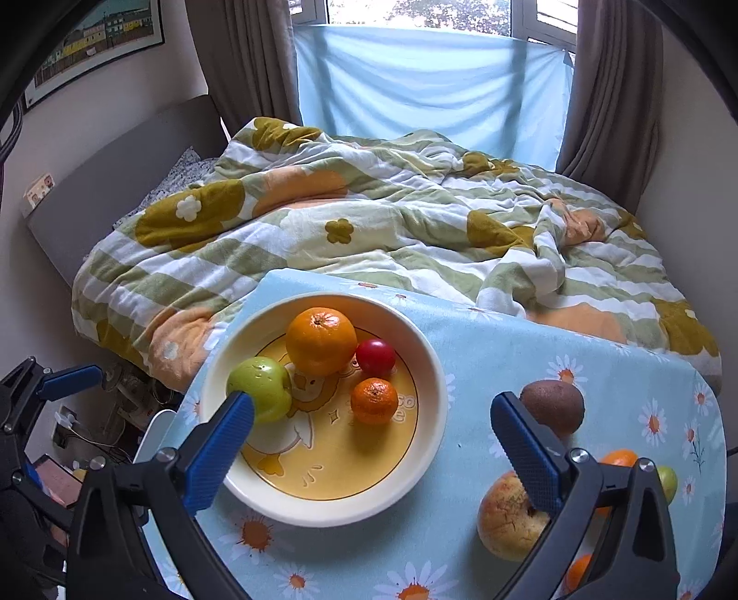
The distance from the camera to the surface at (x=549, y=134) exceeds that to the surface at (x=312, y=445) by 764 mm.
The surface at (x=439, y=490) is at a depth of 185 mm.
The camera's distance to the surface at (x=581, y=192) comes out to 820 mm.
Looking at the surface at (x=542, y=123) and the surface at (x=473, y=411), the camera sits closer to the surface at (x=473, y=411).
From where the picture was taken, the surface at (x=150, y=231) is about 573 mm away.
The Euclidean distance from the surface at (x=542, y=123) to the surface at (x=439, y=490) measures 1521 mm.
